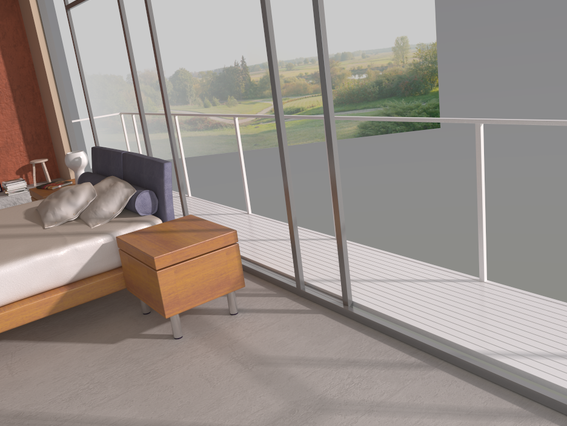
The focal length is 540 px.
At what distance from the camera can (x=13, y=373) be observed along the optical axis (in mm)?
3126

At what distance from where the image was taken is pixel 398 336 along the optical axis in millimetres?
2944

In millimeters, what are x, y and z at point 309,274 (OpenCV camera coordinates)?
(185, 433, 3791)

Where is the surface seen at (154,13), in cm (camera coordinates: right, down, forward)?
(-553, -850, 2278)

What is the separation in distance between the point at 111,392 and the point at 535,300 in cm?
237

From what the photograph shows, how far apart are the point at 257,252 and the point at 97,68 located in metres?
21.9

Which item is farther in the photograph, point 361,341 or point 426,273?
point 426,273

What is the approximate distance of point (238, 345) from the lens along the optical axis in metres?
3.12

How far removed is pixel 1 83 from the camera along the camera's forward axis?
718 cm

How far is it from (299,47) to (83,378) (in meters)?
21.5

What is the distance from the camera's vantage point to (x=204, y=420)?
8.22 feet

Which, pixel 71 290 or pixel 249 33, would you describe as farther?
pixel 249 33

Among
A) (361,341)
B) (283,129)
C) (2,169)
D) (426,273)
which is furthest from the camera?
(2,169)

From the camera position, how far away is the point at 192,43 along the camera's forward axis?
23062 millimetres

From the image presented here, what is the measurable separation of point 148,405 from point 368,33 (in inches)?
871

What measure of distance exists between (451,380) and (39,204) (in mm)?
3495

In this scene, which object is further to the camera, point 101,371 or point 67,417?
point 101,371

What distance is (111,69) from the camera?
23.5 m

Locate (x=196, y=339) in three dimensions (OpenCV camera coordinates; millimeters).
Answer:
(-525, 762, 3250)

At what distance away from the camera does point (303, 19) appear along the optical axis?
22.6 metres

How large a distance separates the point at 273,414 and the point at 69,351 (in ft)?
4.94

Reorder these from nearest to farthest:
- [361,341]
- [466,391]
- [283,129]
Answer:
[466,391] < [361,341] < [283,129]

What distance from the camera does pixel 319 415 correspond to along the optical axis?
2.44 metres
